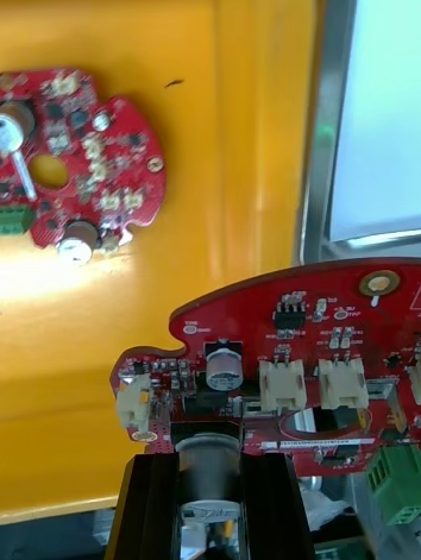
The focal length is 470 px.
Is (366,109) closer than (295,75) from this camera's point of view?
No

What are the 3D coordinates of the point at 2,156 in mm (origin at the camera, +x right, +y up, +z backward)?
(-94, 56, -208)

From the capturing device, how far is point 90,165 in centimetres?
20.8

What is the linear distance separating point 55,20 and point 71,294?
0.479ft

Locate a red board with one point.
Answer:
(330, 365)

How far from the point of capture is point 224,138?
220 millimetres

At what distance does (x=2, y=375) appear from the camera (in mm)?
308

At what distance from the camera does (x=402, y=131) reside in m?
0.230

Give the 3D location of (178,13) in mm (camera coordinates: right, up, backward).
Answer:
(-13, 108, -182)

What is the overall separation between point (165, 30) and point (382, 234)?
0.545 ft

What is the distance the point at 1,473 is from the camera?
315 mm

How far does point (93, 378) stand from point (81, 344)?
35 millimetres

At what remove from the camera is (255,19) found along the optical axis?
5.13 inches

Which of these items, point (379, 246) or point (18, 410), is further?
point (18, 410)

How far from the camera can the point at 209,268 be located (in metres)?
0.272

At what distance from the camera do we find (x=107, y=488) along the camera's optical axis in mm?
303

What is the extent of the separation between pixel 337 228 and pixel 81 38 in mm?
164

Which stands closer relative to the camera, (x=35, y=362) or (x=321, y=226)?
(x=321, y=226)
